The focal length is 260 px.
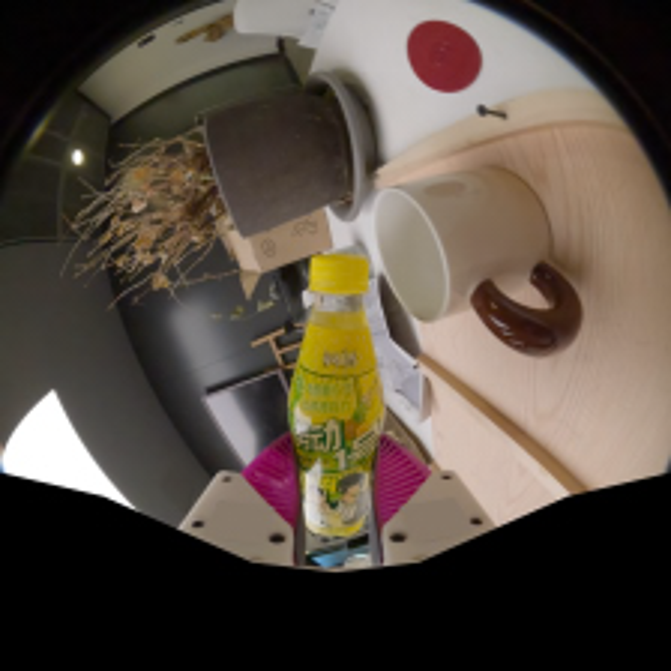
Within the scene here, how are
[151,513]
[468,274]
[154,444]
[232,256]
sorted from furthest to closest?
[154,444] > [151,513] > [232,256] > [468,274]

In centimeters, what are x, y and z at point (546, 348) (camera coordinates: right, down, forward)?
(9.8, 0.7, 9.2)

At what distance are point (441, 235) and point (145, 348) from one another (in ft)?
9.74

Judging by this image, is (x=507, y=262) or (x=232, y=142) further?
(x=232, y=142)

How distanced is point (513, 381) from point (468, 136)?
0.21m

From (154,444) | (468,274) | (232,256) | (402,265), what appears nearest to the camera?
(468,274)

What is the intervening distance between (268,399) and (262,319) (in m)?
0.81

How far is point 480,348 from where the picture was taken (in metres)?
0.24

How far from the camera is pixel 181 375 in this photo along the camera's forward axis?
2.37 meters

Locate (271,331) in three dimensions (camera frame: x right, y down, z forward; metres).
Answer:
(-0.617, -0.034, 2.444)

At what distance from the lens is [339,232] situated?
0.60 m

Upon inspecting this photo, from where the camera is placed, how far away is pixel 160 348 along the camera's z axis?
2265 millimetres

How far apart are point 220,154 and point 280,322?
7.388 feet

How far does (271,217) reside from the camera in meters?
0.33

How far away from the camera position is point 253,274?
73.1 cm

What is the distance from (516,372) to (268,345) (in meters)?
2.42

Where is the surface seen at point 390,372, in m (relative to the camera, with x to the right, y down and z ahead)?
(0.126, 0.088, 0.590)

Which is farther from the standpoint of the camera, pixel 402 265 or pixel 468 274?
pixel 402 265

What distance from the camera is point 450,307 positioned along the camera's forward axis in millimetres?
123

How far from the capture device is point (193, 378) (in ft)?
7.89

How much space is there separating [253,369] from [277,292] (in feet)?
3.06

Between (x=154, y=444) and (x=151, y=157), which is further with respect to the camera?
(x=154, y=444)

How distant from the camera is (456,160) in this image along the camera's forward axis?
0.530 ft
